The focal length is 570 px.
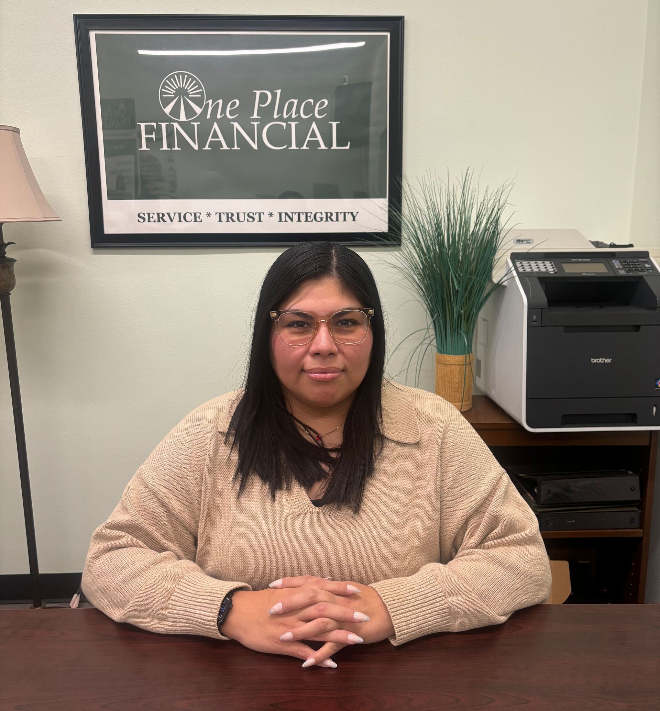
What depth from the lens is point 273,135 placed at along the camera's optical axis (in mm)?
2109

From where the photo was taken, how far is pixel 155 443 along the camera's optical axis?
91.3 inches

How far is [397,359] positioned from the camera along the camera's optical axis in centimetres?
230

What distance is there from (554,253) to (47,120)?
1.86 m

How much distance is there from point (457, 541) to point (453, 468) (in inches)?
6.0

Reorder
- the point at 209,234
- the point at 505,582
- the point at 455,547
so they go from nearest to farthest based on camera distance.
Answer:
1. the point at 505,582
2. the point at 455,547
3. the point at 209,234

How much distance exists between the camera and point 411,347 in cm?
229

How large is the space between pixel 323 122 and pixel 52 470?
1.74 m

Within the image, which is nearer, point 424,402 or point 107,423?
point 424,402

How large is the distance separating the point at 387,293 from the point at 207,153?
861 millimetres

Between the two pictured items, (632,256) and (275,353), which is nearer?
(275,353)

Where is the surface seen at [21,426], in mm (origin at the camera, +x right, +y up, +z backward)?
(-1122, -259, -2066)

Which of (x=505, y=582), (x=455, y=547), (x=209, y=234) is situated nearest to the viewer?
(x=505, y=582)

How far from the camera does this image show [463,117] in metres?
2.13

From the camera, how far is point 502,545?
105 cm

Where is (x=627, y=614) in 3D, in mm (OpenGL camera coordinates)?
(470, -409, -896)

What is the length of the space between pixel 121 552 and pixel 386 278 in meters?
1.51

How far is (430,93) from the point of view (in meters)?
2.12

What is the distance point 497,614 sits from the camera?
910 mm

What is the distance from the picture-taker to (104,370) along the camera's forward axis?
225cm

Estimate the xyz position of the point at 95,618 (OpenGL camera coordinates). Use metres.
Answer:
(-0.38, -0.42, -0.91)

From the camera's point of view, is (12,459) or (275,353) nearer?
(275,353)

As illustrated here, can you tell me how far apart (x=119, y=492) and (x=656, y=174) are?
240 centimetres
